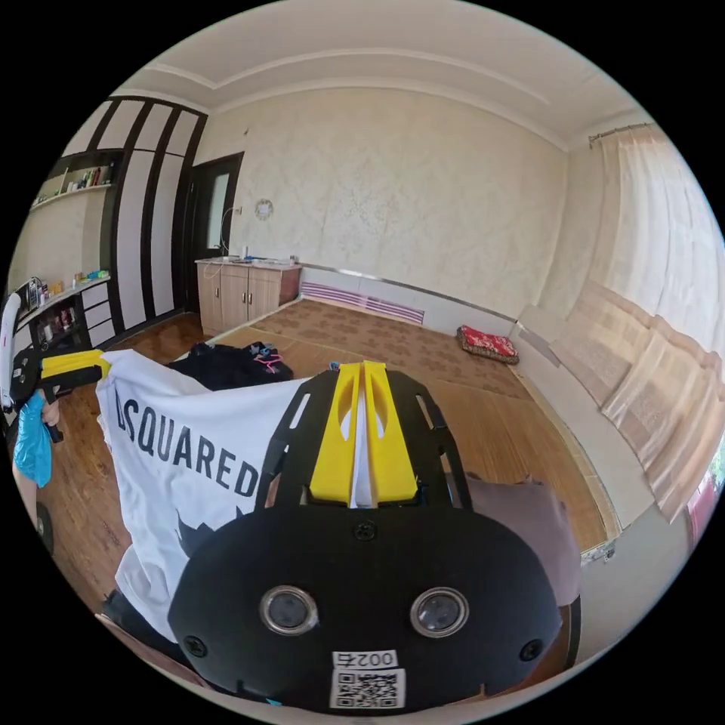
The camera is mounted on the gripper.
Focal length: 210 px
distance camera to the spot at pixel (222, 328) = 2.32 m
the spot at pixel (257, 266) farther than the spot at pixel (246, 341) by = 0.64 m
further back: the spot at pixel (220, 222) or the spot at pixel (266, 268) = the spot at pixel (220, 222)
the spot at pixel (402, 241) observed depth = 2.01 m
the spot at pixel (218, 325) distance from lens = 2.32 m
dist the spot at pixel (402, 241) to the spot at pixel (246, 341) = 1.81 m
